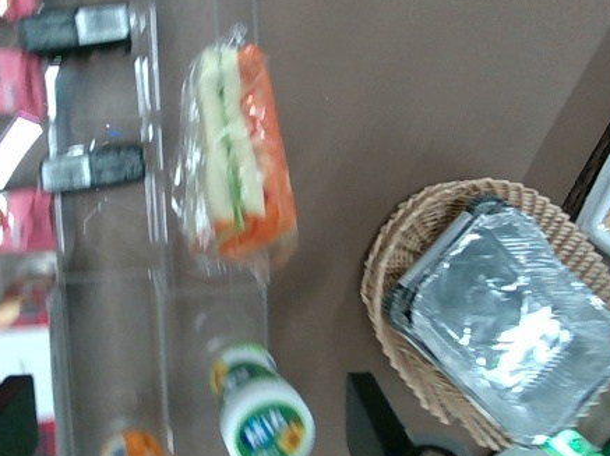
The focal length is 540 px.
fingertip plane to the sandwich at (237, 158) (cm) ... 15.9
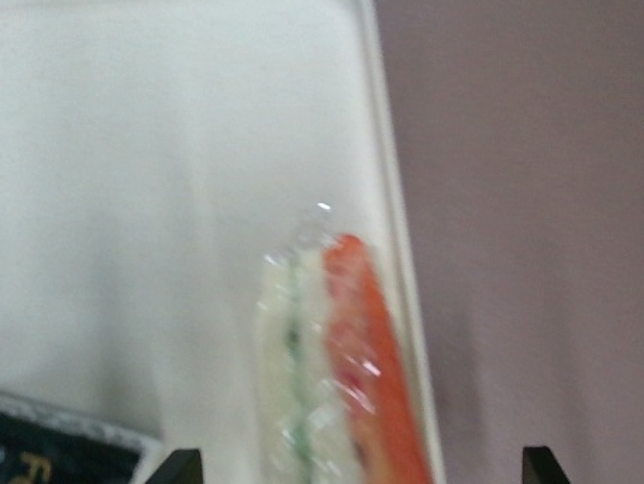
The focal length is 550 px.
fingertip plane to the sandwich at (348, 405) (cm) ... 2.1
